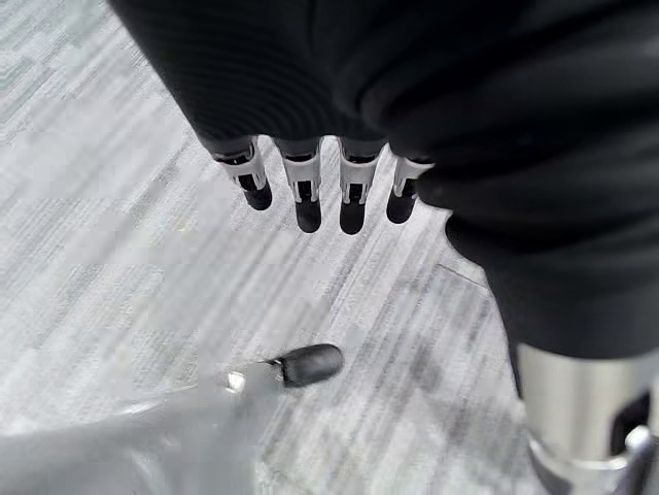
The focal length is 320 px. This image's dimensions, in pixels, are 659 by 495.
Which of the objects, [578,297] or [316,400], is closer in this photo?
[578,297]

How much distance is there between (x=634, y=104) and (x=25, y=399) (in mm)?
794

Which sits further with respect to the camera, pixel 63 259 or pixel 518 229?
pixel 63 259

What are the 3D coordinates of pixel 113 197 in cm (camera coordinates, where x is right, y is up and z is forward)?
(-44.0, 13.6, 63.8)

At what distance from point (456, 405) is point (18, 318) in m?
0.80

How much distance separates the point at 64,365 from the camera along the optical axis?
559 mm

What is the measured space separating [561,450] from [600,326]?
76 millimetres

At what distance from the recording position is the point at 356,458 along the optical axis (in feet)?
1.77

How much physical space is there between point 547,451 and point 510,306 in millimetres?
85

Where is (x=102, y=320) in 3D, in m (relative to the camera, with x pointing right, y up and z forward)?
(-0.421, -0.096, 0.581)

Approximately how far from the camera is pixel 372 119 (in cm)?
6.2

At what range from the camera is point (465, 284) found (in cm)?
61.6

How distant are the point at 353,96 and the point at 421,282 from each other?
57.5 centimetres

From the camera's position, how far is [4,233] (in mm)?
608

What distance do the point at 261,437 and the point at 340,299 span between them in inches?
10.33

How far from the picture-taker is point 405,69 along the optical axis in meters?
0.05

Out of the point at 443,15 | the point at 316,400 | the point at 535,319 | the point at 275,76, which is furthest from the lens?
the point at 316,400

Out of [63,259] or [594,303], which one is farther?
[63,259]

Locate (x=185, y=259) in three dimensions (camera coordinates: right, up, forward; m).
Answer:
(-0.288, 0.014, 0.615)

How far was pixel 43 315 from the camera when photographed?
0.58 m

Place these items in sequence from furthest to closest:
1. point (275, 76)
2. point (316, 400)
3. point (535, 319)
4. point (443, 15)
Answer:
point (316, 400) → point (535, 319) → point (275, 76) → point (443, 15)

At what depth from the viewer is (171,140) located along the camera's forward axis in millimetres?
670

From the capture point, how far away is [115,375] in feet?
1.83
